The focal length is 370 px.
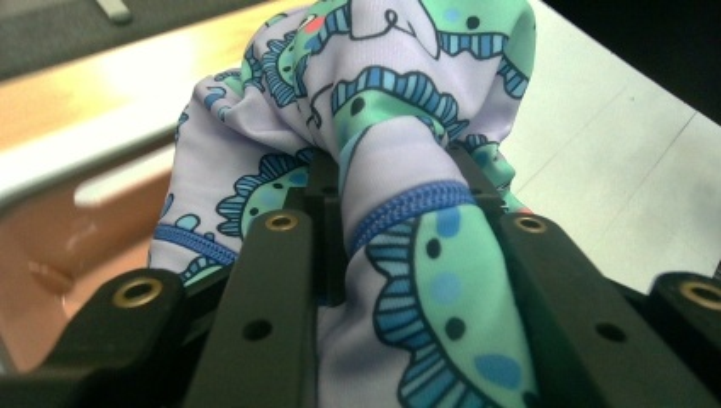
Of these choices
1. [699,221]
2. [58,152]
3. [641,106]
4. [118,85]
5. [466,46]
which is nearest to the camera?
[466,46]

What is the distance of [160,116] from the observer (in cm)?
34.1

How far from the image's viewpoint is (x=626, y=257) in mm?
375

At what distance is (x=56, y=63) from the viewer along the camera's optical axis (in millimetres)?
1208

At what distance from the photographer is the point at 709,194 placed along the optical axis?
45.2cm

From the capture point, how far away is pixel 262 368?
0.157 ft

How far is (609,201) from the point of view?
0.409 m

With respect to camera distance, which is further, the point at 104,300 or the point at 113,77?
the point at 113,77

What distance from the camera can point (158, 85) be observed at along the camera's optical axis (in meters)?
0.395

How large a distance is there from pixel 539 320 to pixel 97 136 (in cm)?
36.7

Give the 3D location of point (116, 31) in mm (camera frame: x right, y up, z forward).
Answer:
(-887, 630, 1336)

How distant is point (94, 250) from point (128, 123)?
0.383 feet

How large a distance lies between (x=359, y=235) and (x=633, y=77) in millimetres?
655

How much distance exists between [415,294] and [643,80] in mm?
670

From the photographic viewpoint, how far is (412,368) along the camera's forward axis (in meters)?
0.063

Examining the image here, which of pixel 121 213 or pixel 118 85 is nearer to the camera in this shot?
pixel 121 213

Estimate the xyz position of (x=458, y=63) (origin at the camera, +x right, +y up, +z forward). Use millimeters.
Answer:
(27, 38, 99)

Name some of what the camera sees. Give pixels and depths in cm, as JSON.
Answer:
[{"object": "patterned cloth", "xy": [408, 247], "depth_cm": 6.8}]
